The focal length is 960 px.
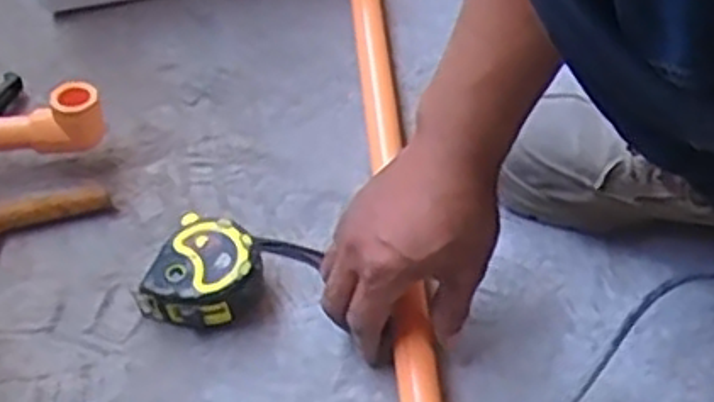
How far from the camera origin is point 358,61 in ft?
2.580

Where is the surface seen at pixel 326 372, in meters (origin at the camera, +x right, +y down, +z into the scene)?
(-0.020, 0.112, 0.635)

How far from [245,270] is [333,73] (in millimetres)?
230

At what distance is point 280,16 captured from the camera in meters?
0.841

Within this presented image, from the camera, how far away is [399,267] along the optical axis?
0.570m

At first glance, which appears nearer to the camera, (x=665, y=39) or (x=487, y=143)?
(x=665, y=39)

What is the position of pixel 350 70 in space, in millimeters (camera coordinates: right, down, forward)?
(-6, -109, 797)

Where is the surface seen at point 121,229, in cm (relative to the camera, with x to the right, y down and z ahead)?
(-17.1, 2.1, 69.3)

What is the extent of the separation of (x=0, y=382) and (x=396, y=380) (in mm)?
253

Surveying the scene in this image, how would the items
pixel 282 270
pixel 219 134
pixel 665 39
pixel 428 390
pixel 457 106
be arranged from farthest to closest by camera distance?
pixel 219 134, pixel 282 270, pixel 428 390, pixel 457 106, pixel 665 39

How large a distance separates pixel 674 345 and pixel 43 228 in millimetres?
445

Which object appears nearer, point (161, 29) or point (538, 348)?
point (538, 348)

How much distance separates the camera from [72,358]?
631 millimetres

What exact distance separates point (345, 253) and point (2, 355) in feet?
0.774

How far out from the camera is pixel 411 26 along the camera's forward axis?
2.740 ft

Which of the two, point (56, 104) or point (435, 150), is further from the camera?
point (56, 104)

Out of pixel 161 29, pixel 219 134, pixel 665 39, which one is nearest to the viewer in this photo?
pixel 665 39

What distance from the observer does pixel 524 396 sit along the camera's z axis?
630 mm

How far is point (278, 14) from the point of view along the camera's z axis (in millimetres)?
843

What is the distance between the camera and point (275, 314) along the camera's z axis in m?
0.659

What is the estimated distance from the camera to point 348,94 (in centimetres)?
78.0

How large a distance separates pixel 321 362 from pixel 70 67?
1.189 ft

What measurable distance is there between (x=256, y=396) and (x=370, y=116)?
248mm
